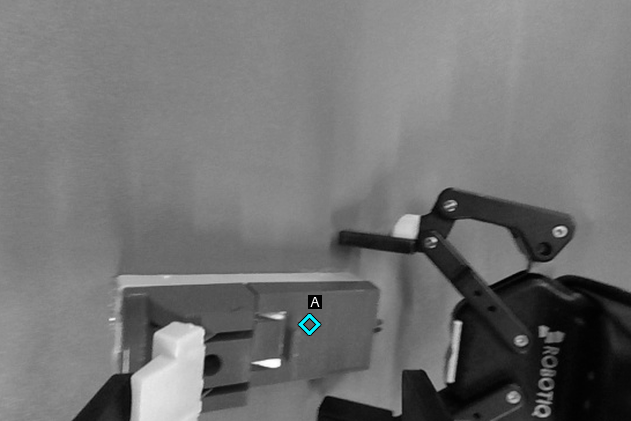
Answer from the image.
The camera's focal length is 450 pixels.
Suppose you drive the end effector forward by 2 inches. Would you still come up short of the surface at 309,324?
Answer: no
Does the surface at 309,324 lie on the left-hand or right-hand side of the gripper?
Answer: right
